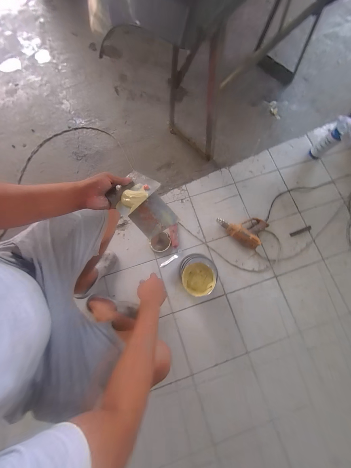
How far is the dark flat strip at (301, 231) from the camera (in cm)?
100.3
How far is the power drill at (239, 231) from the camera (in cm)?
95.9
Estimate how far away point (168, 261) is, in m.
0.887
